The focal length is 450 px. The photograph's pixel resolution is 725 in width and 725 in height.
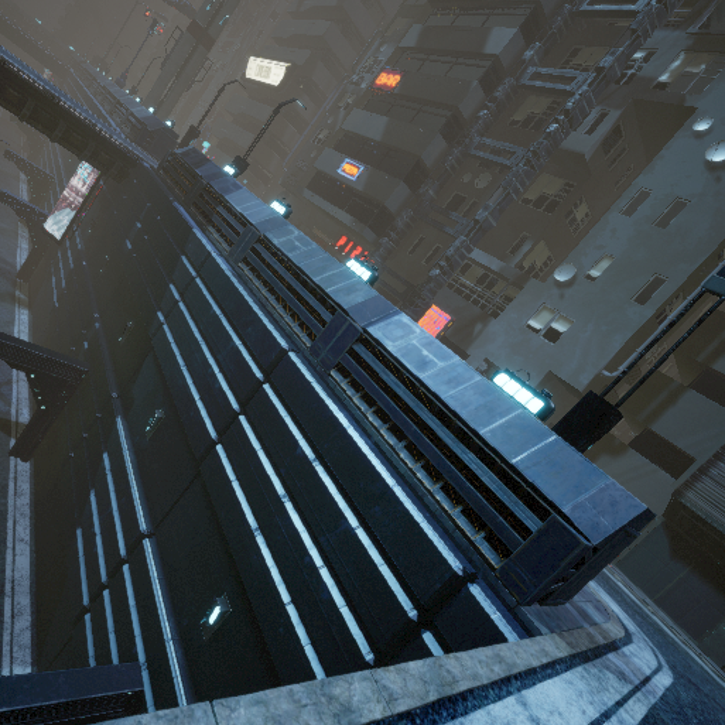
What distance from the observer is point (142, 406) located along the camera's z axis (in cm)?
1371

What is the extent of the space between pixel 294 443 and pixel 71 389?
1291 centimetres

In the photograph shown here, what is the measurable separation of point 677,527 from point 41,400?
2262 centimetres

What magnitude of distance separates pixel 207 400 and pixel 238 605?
492 centimetres

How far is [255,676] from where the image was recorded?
24.8 feet

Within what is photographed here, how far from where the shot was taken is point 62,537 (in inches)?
544

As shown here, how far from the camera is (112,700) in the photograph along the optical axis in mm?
8398

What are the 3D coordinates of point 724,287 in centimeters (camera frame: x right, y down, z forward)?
(622, -127, 829)

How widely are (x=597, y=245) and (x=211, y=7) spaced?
3741cm

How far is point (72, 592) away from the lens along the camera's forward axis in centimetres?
1182

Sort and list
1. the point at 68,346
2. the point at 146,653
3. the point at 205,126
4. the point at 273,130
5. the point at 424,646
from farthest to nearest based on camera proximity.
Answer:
the point at 205,126 → the point at 273,130 → the point at 68,346 → the point at 146,653 → the point at 424,646

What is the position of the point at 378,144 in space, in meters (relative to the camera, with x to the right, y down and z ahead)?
(0.85, -13.08, 28.04)

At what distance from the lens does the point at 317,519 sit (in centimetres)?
777

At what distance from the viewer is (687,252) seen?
1810 centimetres

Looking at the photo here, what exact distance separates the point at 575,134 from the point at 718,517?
18.3m

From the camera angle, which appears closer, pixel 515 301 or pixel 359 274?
pixel 359 274

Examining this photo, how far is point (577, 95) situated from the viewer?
21227mm

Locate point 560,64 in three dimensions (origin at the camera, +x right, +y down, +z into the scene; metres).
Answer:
(10.45, -15.83, 25.56)

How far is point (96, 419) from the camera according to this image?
595 inches

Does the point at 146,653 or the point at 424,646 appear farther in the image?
the point at 146,653

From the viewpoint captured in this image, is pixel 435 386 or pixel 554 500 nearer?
pixel 554 500

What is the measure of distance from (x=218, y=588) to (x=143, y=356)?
8.94 metres

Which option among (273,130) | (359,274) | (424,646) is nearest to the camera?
(424,646)
